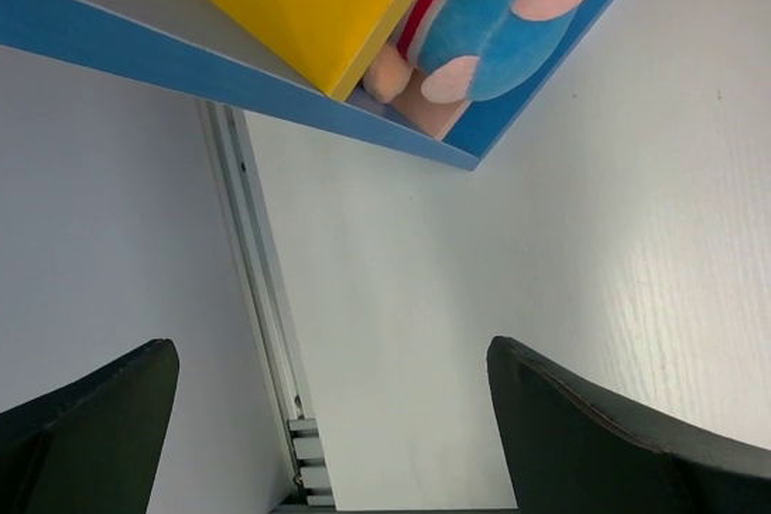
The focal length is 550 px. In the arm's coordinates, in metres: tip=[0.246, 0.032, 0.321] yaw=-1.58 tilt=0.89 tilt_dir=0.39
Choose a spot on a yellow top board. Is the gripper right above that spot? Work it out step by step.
Yellow top board: at (324, 4)
Where the gripper would land: (508, 279)
Offset right in the picture ≈ -0.016 m
Offset up in the picture ≈ 0.106 m
Picture right, in the arm's axes = (cos(yaw), sin(yaw)) = (cos(-1.58), sin(-1.58)) = (-0.009, -1.000)
Picture up, in the arm's axes = (-sin(yaw), cos(yaw)) = (1.000, -0.009)
Move = offset right × picture right + offset up × picture up = -0.016 × (-0.009, -1.000) + 0.106 × (1.000, -0.009) = (0.106, 0.015) m
Goal = tip + move = (0.246, 0.032) + (0.106, 0.015) = (0.352, 0.047) m
Distance to move = √(0.106² + 0.015²) = 0.107 m
Lined up (within 0.02 m)? 0.107 ≥ 0.02, so no
